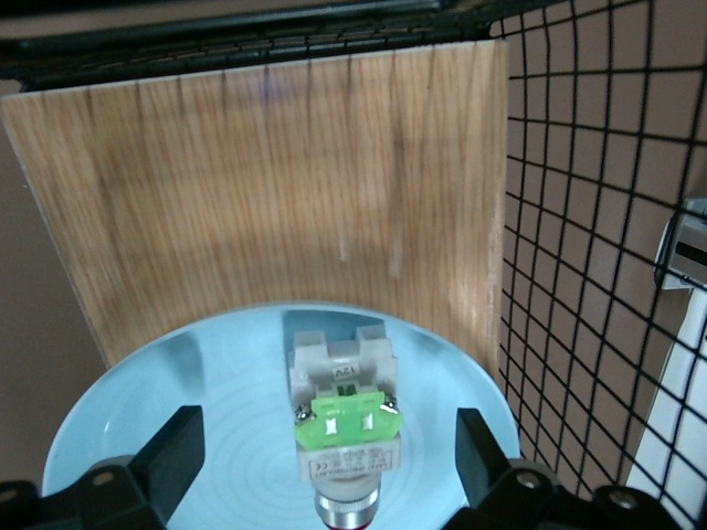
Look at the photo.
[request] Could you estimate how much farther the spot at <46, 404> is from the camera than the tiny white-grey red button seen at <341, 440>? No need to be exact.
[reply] About 190 millimeters
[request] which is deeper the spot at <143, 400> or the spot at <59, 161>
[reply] The spot at <143, 400>
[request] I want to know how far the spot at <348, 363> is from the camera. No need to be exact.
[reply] About 146 millimeters
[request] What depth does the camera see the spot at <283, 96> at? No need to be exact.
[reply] About 132 millimeters
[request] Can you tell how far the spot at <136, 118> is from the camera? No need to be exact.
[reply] About 129 millimeters
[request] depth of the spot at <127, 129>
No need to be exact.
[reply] About 130 millimeters
